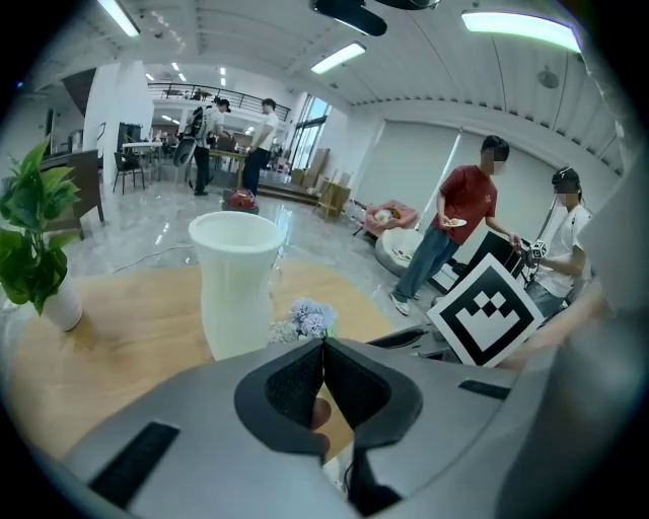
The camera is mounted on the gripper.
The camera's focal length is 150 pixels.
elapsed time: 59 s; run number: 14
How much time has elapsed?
59 seconds
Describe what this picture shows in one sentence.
A gripper points over a wooden table with a pale vase, a potted plant and some light blue flowers, while several people stand in a large bright room behind it.
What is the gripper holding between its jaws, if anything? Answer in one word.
Nothing
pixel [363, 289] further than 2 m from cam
no
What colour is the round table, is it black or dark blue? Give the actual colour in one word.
Tan
